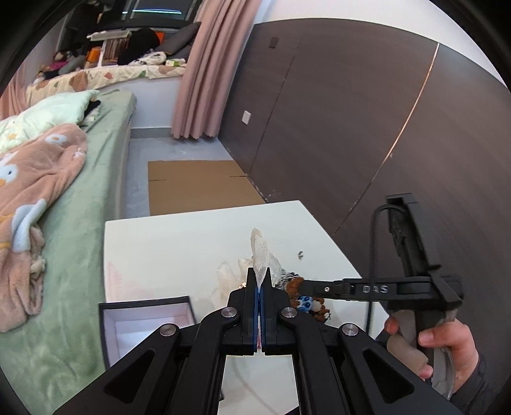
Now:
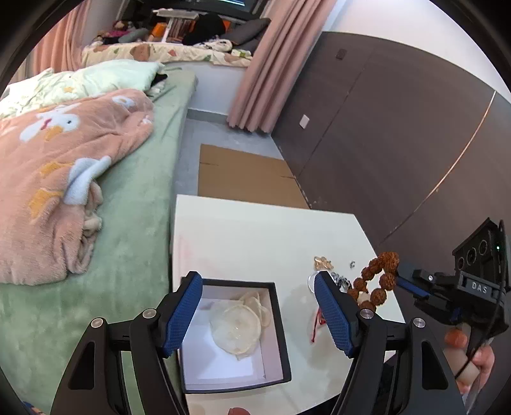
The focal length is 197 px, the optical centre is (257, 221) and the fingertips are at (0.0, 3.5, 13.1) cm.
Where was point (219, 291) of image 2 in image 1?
[142, 312]
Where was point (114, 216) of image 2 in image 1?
[55, 255]
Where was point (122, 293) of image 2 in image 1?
[68, 326]
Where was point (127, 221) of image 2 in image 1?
[65, 257]
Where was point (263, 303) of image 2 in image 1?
[187, 317]
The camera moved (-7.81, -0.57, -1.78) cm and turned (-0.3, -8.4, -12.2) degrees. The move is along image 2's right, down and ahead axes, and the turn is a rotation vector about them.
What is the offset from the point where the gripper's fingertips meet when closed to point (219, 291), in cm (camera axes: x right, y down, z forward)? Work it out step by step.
Match in image 1: (142, 312)
Lens distortion: too large to triangulate
Depth by eye ≈ 21.0 cm
Right of the camera ≈ -4.2 cm
Down from the camera ≈ 7.9 cm
From the fingertips = (right, down, depth) - fingertips = (-4.2, 7.9, 21.0) - (0.0, 3.5, 13.1) = (-4.2, 4.4, 7.9) cm
Between the fingers? no
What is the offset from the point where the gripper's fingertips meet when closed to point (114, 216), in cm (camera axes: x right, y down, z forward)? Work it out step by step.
Match in image 1: (55, 255)
Lens distortion: too large to triangulate
Depth by eye ≈ 24.9 cm
Right of the camera ≈ -22.3 cm
Down from the camera ≈ -0.8 cm
From the fingertips = (right, down, depth) - fingertips = (-22.3, -0.8, 24.9) - (0.0, 3.5, 13.1) = (-22.3, -4.3, 11.8) cm
Between the fingers? no
